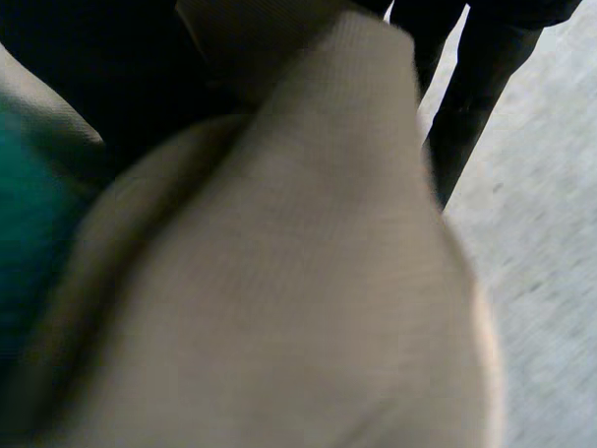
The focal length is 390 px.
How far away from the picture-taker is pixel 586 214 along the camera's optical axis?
478 millimetres

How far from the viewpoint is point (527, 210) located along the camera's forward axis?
0.491 m

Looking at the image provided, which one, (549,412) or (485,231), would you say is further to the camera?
(485,231)

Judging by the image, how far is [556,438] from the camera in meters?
0.406

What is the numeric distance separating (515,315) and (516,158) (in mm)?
210

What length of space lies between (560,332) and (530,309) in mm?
38

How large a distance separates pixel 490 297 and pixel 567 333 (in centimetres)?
8.8

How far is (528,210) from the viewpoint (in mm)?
490

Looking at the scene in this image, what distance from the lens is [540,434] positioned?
410 millimetres

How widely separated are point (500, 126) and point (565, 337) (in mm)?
284

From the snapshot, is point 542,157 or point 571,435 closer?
point 571,435

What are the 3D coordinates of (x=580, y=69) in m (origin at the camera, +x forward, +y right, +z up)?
(0.544, 0.403, 0.221)

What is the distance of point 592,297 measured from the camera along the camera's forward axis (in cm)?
44.5

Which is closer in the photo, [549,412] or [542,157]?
[549,412]

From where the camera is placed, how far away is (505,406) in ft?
1.390

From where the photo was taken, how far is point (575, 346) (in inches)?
17.00

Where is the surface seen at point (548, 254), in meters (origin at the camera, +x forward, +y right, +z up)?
(0.469, 0.306, -0.037)

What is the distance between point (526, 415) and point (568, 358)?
79mm

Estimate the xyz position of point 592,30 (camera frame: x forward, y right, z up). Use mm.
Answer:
(562, 434, 286)

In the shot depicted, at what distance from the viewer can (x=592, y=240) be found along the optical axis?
0.466 m

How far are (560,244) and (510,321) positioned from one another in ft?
0.381
